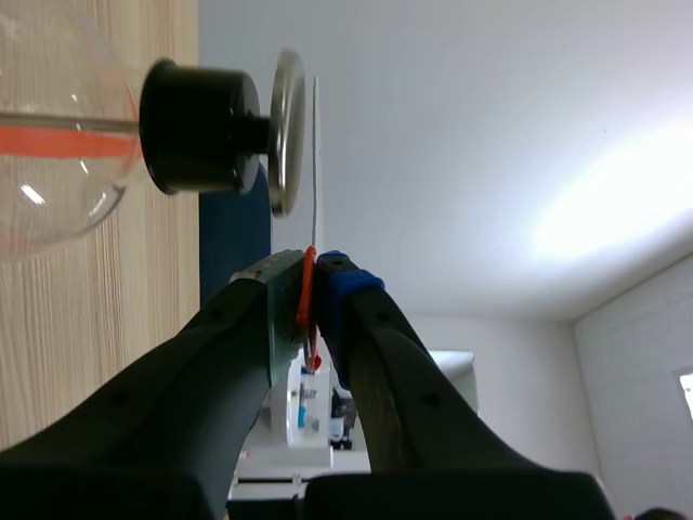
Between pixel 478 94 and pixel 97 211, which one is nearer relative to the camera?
pixel 97 211

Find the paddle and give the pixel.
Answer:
[316,164]

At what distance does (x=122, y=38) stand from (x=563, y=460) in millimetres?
2929

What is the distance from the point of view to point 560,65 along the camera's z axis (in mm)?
1122

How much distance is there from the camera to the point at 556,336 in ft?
9.191

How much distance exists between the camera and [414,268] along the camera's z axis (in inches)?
87.66

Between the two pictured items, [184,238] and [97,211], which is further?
[184,238]

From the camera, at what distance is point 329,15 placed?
3.328 feet

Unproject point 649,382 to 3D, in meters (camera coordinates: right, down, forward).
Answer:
(1.521, 0.645, 2.146)

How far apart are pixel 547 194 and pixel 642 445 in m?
1.528

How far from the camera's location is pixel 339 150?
4.782 feet

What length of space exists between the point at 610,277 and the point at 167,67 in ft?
8.363

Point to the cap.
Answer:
(284, 129)

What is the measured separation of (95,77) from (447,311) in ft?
8.631

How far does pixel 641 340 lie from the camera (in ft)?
7.263

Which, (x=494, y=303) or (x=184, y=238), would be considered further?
(x=494, y=303)

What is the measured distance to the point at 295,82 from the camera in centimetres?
12.0

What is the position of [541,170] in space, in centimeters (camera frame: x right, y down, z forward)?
(67.4, -31.0, 150.3)

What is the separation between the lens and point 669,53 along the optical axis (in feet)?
3.532
